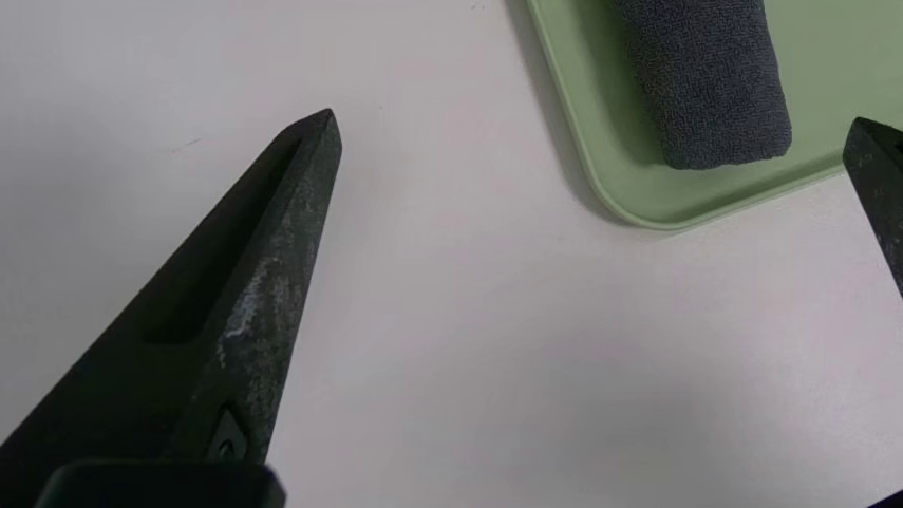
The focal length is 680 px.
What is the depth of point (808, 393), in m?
0.296
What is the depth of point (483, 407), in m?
0.269
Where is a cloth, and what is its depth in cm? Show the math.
Pixel: (691, 12)
Opposite edges: (616, 26), (763, 2)
Span in the image = √((763 - 616)² + (26 - 2)²) = 149 px
Actual span ≈ 5.9 cm
Distance from the camera = focal length × actual span / span in the image = 680 × 5.9 / 149 = 26.9 cm
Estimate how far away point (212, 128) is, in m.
0.268
